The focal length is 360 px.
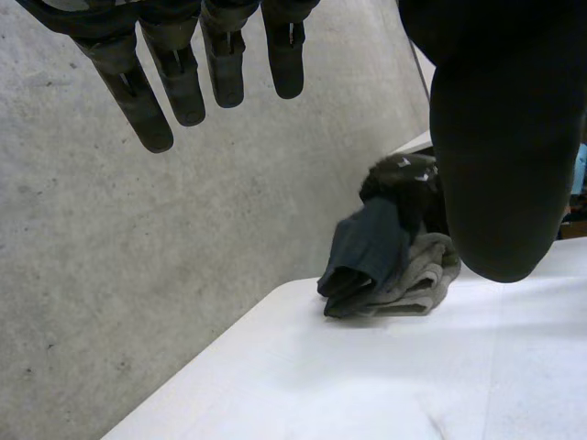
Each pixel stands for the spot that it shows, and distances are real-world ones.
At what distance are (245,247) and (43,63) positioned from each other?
532 millimetres

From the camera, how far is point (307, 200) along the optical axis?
113.4 cm

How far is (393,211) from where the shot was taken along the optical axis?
56.8cm

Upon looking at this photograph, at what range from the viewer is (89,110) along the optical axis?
654mm

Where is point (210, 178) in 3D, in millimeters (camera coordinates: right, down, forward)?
(-197, -105, 845)

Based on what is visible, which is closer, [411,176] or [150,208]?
[411,176]

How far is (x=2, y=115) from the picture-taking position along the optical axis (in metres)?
0.548

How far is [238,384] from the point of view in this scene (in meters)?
0.547

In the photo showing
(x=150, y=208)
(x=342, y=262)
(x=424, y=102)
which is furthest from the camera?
(x=424, y=102)

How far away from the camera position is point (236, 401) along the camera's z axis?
50.6 centimetres

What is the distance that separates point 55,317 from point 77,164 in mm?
257

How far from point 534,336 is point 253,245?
637 millimetres

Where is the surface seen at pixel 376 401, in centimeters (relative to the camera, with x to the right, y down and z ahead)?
(9.1, 19.9, 39.8)

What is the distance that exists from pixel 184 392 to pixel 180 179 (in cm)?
42.6

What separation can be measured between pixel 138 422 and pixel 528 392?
0.540m

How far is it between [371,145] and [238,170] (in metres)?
0.866

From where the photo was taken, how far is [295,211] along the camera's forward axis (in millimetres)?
1076

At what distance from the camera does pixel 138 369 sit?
2.066ft

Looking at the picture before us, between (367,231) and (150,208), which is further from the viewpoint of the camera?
(150,208)

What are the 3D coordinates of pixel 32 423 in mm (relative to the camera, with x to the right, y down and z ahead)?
(-368, 283, 503)

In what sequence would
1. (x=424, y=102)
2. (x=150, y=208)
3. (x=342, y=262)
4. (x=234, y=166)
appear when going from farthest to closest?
1. (x=424, y=102)
2. (x=234, y=166)
3. (x=150, y=208)
4. (x=342, y=262)

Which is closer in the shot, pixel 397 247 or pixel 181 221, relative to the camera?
pixel 397 247

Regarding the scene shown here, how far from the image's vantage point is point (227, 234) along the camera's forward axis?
0.851m
